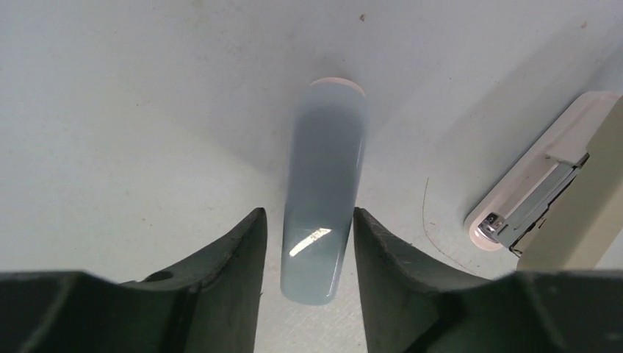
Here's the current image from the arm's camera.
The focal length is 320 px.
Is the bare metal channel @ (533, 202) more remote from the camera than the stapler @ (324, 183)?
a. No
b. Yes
b
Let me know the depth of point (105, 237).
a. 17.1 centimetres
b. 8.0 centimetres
a
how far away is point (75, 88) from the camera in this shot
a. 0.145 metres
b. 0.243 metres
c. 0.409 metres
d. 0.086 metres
a
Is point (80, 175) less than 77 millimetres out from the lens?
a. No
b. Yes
a
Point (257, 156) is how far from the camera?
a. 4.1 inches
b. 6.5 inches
b
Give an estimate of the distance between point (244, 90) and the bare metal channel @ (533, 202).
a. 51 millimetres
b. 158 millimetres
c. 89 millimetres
b
